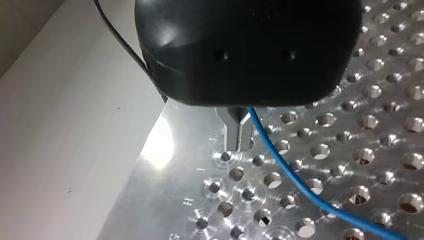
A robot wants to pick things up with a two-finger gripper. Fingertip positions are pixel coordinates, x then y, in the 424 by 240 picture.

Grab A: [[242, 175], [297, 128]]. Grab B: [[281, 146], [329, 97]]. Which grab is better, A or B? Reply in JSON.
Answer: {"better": "A", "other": "finger_hits_object"}

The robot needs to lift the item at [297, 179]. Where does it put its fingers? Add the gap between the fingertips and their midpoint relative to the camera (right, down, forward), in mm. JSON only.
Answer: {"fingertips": [[237, 190], [315, 125]], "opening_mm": 53, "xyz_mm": [31, 15, 156]}

